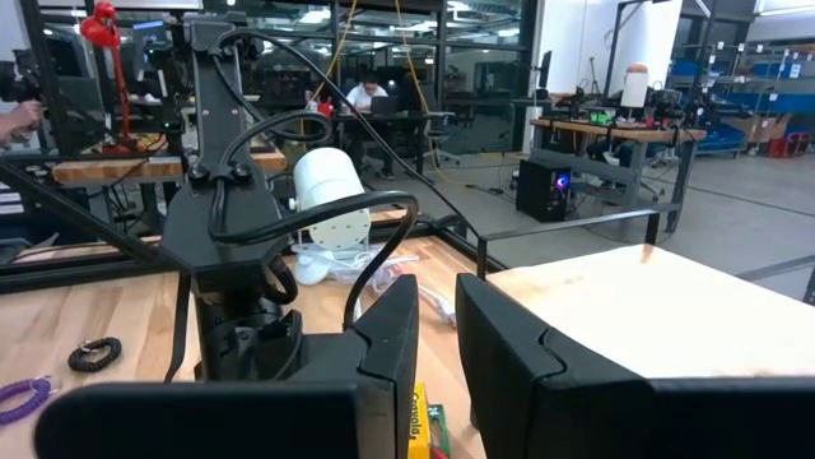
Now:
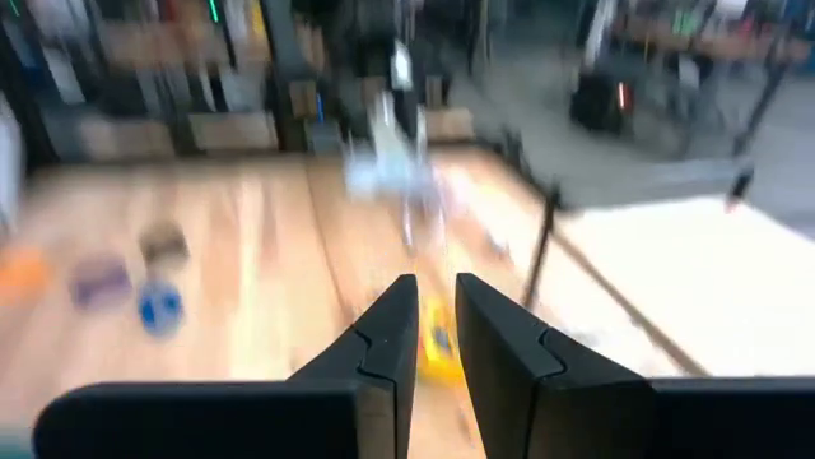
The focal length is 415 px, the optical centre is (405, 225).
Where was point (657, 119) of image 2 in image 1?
[596, 202]
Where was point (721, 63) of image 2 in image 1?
[638, 145]
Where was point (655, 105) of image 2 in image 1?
[590, 189]
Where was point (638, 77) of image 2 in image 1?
[570, 165]
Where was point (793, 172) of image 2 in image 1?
[724, 236]
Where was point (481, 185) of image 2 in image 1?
[432, 269]
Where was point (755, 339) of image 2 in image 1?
[682, 360]
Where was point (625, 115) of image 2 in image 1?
[567, 202]
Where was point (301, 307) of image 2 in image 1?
hidden
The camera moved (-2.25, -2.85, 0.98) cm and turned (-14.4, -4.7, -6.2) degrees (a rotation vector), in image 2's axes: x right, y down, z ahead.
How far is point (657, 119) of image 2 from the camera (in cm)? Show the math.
In image 1: (596, 202)
Lens distortion: small
Without the rotation = (596, 202) rotated by (14.4, 4.7, 6.2) degrees = (656, 115)
Parallax in y = 115 - 119 = -4 px, too small to triangulate
Depth ≈ 343.2 cm
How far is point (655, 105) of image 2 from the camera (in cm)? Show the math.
In image 1: (590, 189)
Lens distortion: small
Without the rotation = (590, 189) rotated by (14.4, 4.7, 6.2) degrees = (652, 100)
Parallax in y = 100 - 105 = -5 px, too small to triangulate
Depth ≈ 328.8 cm
